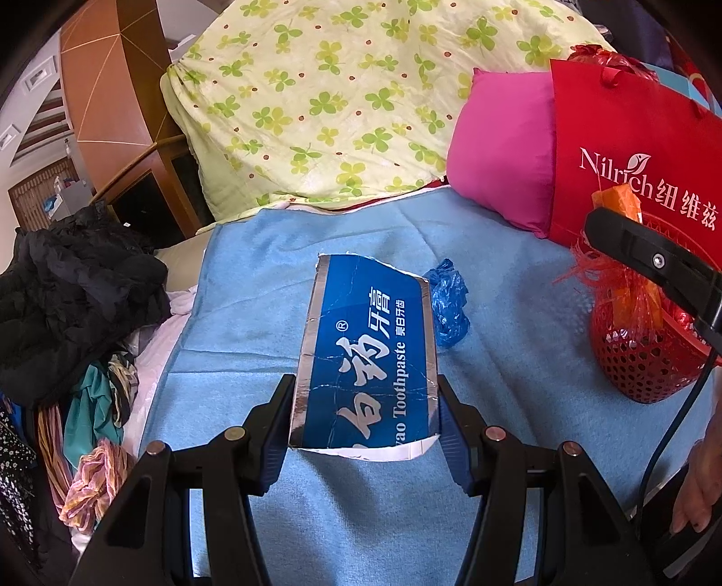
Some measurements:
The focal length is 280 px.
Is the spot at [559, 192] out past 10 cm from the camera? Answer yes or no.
Yes
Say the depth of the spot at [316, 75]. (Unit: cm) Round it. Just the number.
68
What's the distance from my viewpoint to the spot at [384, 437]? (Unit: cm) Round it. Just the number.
9
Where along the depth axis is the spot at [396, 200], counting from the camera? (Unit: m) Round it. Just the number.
0.70
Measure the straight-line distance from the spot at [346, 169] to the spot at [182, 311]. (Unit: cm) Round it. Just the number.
62
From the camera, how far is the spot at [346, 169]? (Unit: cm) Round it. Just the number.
78
